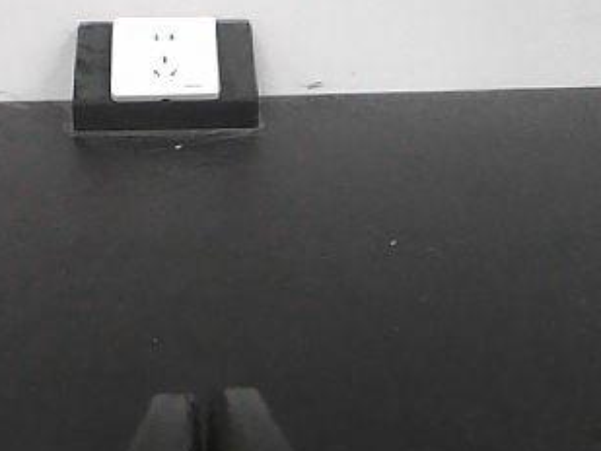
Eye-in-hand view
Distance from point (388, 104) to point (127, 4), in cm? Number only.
23.4
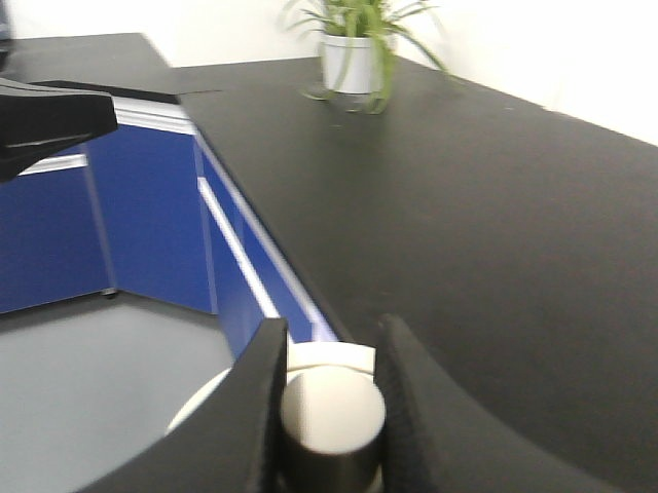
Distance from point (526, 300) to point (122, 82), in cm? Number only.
117.6
